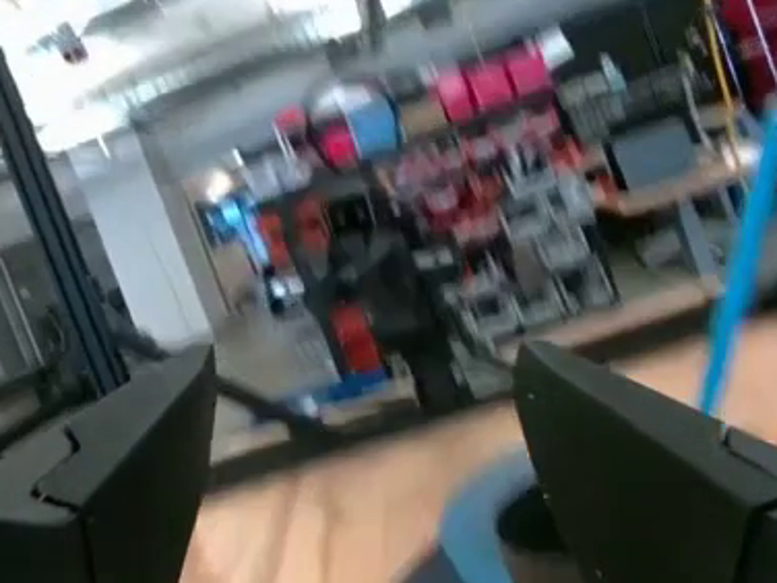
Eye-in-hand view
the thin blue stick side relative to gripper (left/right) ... right
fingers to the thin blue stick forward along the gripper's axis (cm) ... 11.5
